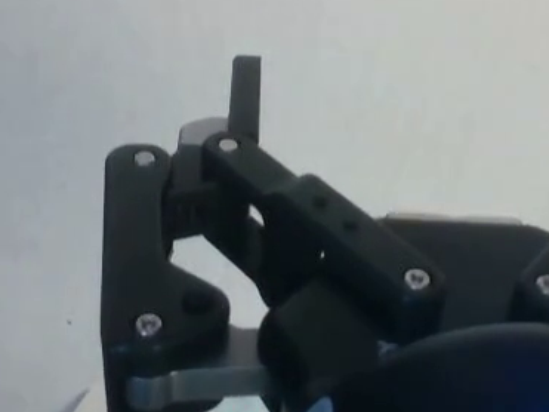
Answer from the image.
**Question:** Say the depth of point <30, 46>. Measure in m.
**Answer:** Roughly 0.545 m.

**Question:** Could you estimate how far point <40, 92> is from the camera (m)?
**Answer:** Looks like 0.567 m.

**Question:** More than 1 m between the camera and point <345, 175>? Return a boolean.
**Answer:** False

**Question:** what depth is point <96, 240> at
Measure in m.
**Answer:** About 0.658 m from the camera.

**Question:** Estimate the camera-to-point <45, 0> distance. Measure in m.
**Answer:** It's about 0.524 m away.

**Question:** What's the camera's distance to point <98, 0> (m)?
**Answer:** 0.526 m, roughly.

